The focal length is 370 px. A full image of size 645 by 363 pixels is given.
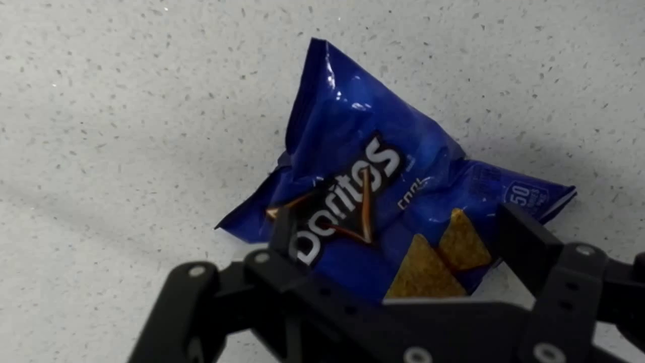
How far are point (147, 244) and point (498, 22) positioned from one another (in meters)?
0.23

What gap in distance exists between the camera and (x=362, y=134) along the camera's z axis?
157 millimetres

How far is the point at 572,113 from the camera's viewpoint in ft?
0.63

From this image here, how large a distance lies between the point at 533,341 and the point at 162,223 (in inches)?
8.21

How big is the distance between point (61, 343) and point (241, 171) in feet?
0.65

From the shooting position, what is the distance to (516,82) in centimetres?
18.7

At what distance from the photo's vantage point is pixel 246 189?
0.21m

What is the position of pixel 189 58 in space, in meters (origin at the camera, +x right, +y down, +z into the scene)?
(-0.070, -0.061, 0.188)

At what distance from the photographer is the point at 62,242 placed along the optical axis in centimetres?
23.3

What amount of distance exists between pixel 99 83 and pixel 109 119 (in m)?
0.02

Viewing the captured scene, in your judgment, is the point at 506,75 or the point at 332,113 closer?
the point at 332,113

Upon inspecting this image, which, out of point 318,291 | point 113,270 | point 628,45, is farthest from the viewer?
point 113,270

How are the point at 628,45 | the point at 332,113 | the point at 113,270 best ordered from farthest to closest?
the point at 113,270 → the point at 628,45 → the point at 332,113

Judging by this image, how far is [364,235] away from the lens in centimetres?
17.9

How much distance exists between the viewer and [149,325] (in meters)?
0.09

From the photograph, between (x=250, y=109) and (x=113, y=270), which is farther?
(x=113, y=270)

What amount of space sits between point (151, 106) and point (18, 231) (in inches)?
4.98

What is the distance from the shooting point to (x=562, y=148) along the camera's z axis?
0.20 m

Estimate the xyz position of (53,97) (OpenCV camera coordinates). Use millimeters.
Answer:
(-146, -43, 197)

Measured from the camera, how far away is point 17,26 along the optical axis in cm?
18.4

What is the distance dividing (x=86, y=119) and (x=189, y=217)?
0.08m

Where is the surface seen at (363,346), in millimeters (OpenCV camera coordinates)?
(7, 33, 72)

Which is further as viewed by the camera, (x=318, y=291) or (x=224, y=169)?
(x=224, y=169)
